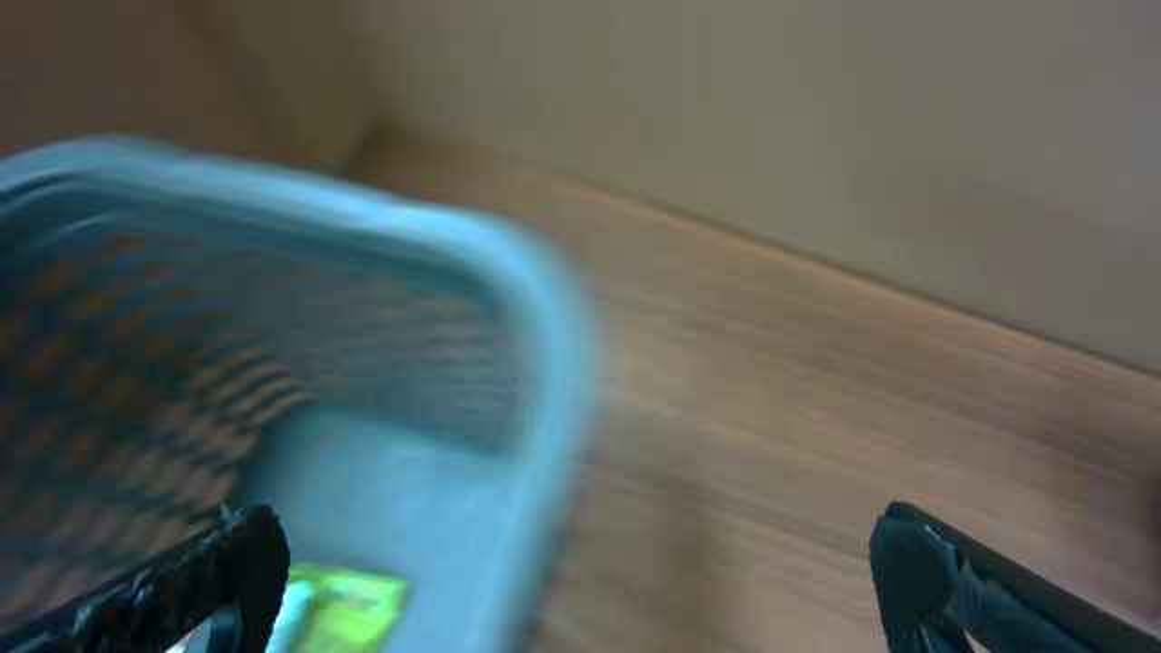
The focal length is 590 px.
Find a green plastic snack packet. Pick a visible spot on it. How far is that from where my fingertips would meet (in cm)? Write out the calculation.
Where the fingertips would meet: pixel (575, 536), depth ≈ 9.5 cm
Green plastic snack packet: pixel (356, 599), depth ≈ 39.6 cm
Ahead = object depth − fingertip depth = 39.6 − 9.5 = 30.1 cm
Right of the fingertips ≈ -15.2 cm
Down from the fingertips ≈ 15.0 cm
Straight-line distance = √(ahead² + right² + down²) = √(30.1² + (-15.2)² + 15.0²) = 36.9 cm
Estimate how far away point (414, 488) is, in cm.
44.0
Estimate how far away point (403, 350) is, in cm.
32.1
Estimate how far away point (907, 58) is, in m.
0.35
